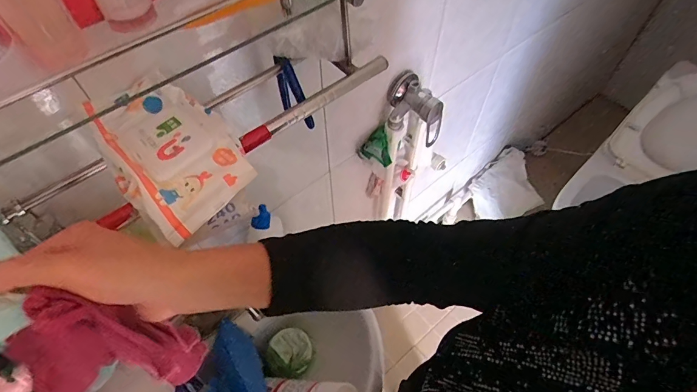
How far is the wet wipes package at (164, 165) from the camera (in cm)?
38.3
